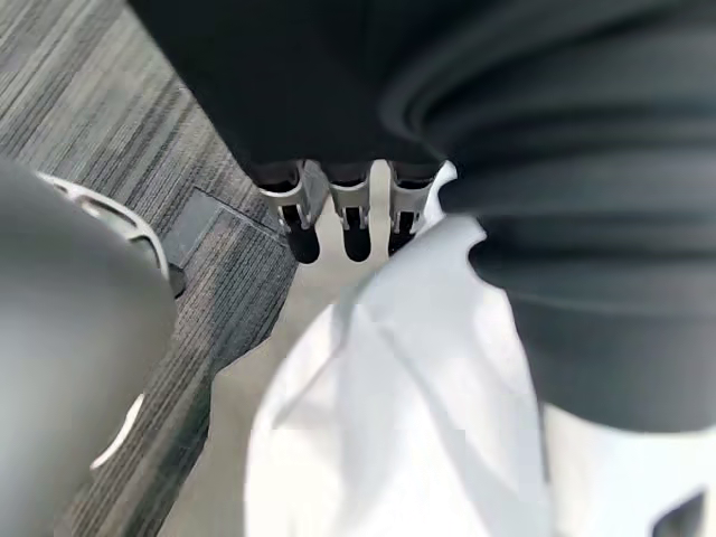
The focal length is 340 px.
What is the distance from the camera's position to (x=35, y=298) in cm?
8.6

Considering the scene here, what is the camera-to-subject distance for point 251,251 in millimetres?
612

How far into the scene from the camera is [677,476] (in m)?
0.065

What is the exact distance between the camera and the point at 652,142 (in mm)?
45

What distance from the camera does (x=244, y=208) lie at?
62.4cm

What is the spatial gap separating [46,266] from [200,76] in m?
0.069

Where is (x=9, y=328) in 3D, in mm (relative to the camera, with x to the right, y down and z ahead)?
(-86, 12, 80)

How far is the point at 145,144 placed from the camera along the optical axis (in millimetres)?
628

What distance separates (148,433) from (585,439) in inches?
26.61

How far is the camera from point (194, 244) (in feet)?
2.002

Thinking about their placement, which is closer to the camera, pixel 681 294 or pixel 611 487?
pixel 681 294

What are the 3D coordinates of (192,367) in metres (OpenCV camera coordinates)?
(-0.298, 0.151, 0.579)

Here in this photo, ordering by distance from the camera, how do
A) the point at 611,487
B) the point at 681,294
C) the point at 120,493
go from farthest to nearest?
1. the point at 120,493
2. the point at 611,487
3. the point at 681,294

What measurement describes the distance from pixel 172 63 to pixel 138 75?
783mm

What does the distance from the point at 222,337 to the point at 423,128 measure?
599mm

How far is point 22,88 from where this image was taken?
62.8 centimetres

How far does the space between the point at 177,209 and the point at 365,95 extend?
2.153 feet

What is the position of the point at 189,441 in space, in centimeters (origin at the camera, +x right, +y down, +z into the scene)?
(-29.6, 27.1, 56.6)

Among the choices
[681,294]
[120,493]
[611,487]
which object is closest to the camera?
[681,294]

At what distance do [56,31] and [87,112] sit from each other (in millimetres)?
189

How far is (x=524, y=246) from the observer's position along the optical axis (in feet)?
0.199

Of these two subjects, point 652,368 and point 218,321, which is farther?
point 218,321

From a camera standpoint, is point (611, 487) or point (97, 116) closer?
point (611, 487)
